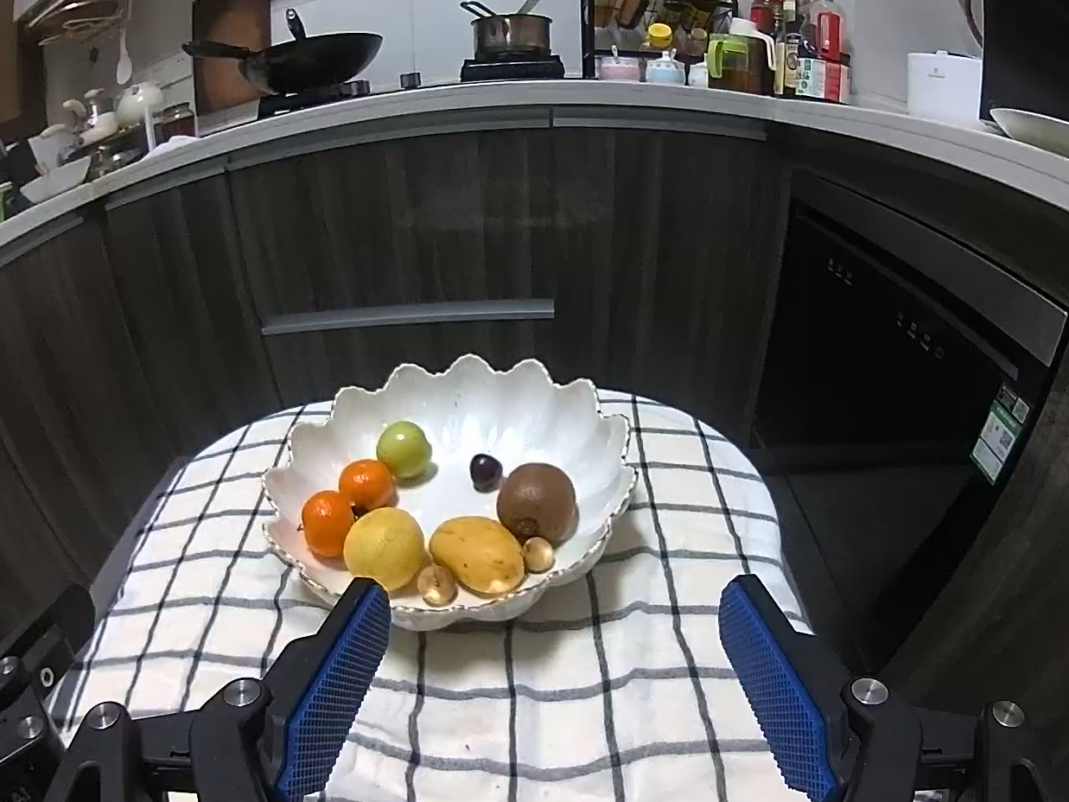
Would carrying the green fruit at column 404, row 450 to the checked cloth at column 546, row 709 move it farther from the camera or closer to the camera?
Answer: closer
Moving the mango toward the checked cloth at column 546, row 709: up or down, as seen in the picture?
Answer: down
quick one: does the dishwasher move right or left to get to the white scalloped bowl at column 339, row 424?
Answer: left
Given the location of the dishwasher at column 892, row 364, what camera-frame translation (left/right, up/down, forward/back) would bring the brown kiwi at column 535, row 504 to it? Measure in cm. Count left and up and forward as positive.
Answer: -41.7, 13.6, 16.6
Which is it in the photo: is the dark grape to the left or to the right of the dishwasher?
Answer: left
Compared with the dishwasher, is the lemon on the right or the left in the picture?
Answer: left
